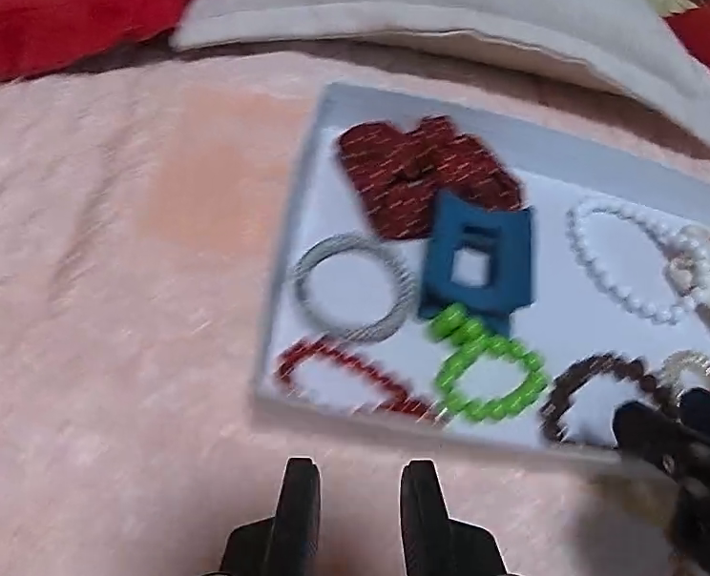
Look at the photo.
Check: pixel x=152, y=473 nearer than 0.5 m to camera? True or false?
True.
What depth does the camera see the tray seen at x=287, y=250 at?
0.27 m.
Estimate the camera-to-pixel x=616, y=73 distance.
0.37 m.
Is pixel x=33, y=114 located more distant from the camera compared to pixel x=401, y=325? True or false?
True.
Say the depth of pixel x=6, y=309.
0.23 m.
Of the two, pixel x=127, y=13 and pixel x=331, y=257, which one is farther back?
Pixel x=127, y=13.
